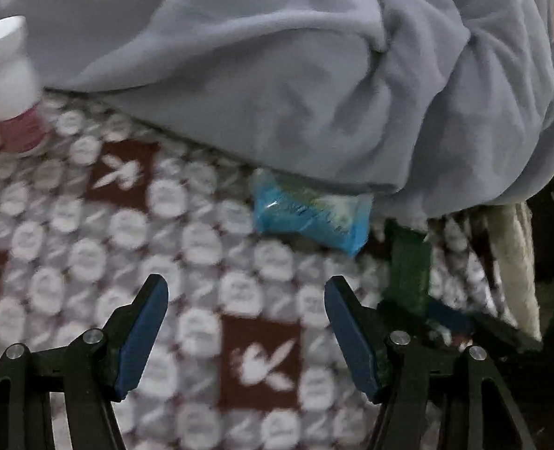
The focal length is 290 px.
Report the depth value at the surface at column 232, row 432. about 13.1 cm
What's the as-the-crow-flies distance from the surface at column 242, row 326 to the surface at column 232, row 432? about 6.6 cm
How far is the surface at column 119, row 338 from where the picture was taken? about 7.1 cm
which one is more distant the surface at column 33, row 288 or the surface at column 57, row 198 the surface at column 57, row 198
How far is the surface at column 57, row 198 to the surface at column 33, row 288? about 6.6 cm
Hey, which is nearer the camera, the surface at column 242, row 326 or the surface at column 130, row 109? the surface at column 242, row 326
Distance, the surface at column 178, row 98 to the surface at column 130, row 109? about 5.8 cm
